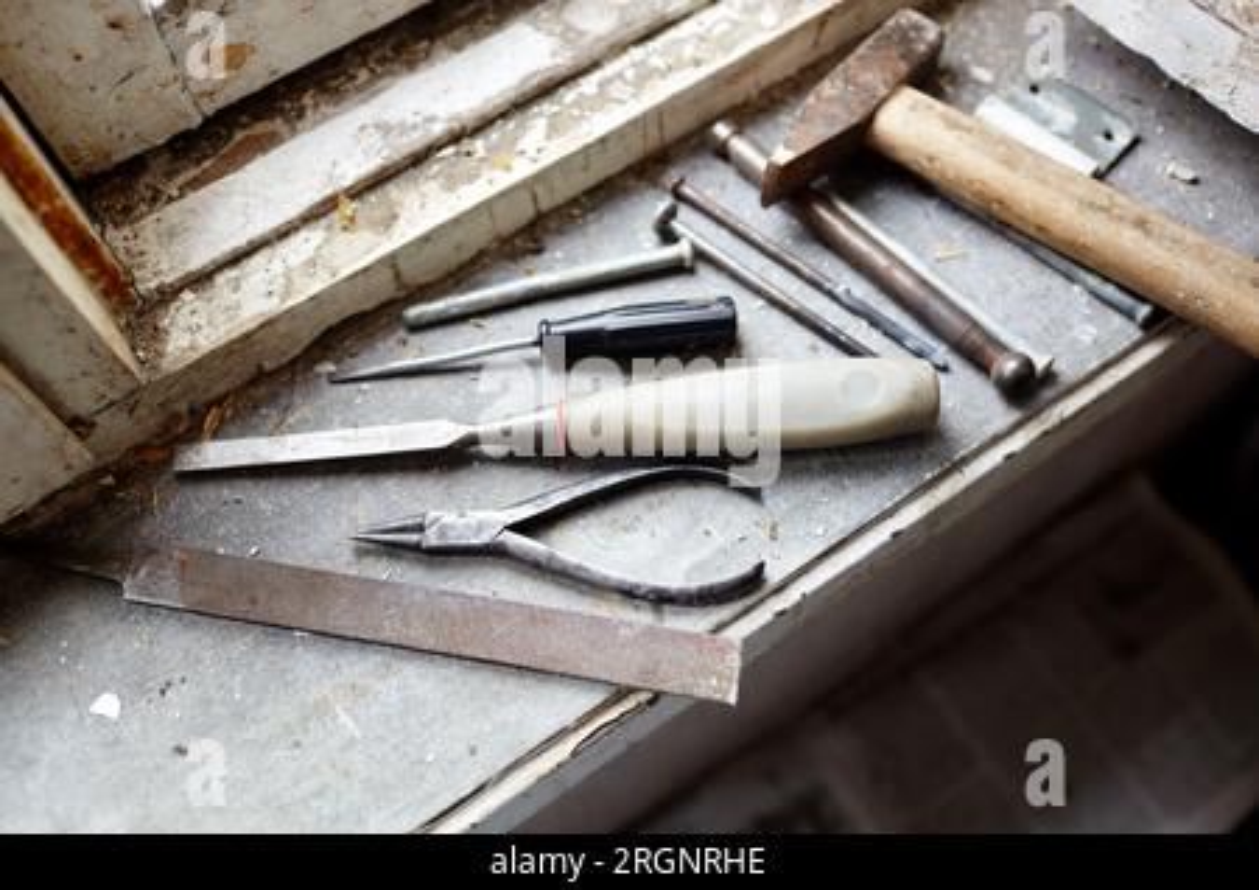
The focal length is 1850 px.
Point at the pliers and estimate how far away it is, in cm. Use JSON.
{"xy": [549, 558], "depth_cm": 60.5}
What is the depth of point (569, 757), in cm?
59.0
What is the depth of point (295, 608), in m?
0.607
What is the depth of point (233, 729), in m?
0.594
